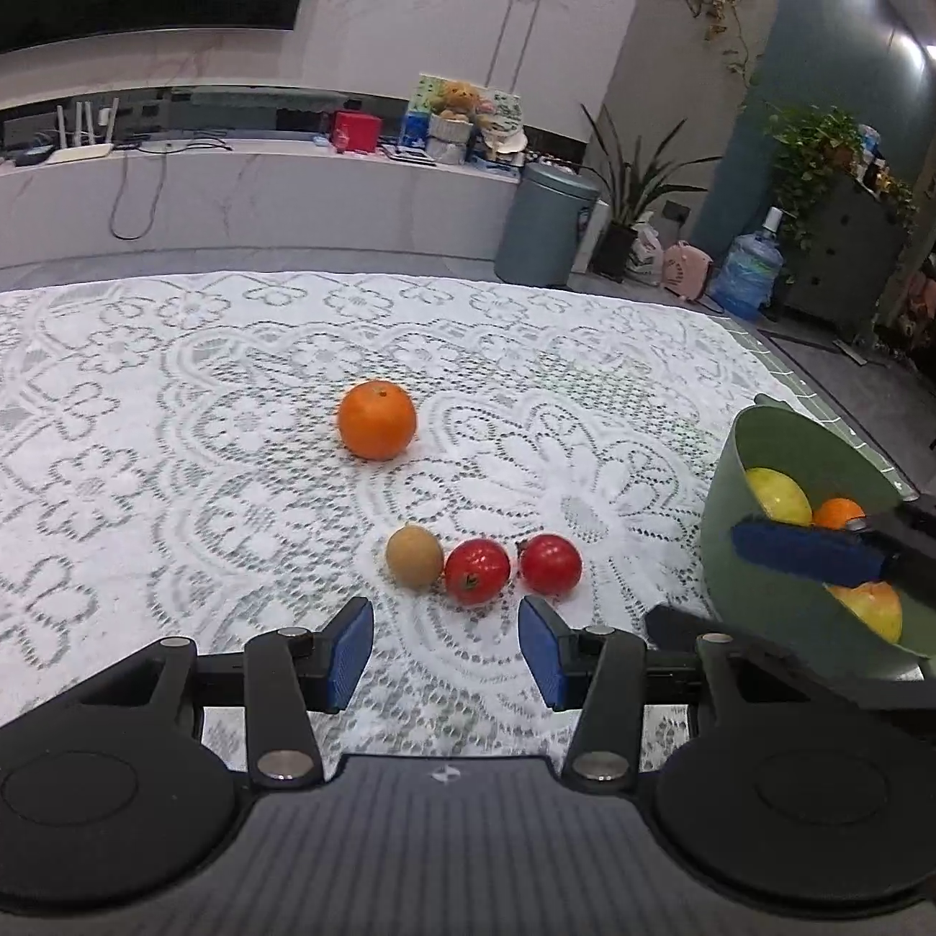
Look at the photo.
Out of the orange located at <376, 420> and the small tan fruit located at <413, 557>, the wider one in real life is the orange.
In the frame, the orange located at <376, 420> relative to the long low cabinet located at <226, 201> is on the right.
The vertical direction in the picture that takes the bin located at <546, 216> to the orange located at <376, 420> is down.
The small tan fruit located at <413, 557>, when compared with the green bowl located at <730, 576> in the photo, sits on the left.
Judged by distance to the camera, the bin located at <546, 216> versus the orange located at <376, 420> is farther.
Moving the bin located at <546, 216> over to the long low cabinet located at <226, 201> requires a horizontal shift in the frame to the left.
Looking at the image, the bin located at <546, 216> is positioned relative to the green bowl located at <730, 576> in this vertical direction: up.
